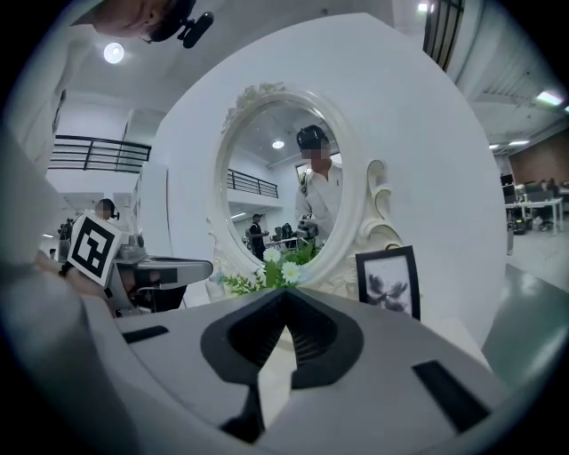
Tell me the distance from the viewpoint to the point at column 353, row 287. 280mm
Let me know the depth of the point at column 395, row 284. 200mm
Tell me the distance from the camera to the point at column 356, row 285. 274mm
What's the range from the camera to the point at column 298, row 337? 84mm
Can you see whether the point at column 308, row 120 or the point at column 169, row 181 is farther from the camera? the point at column 169, row 181
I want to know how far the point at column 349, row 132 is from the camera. 260mm
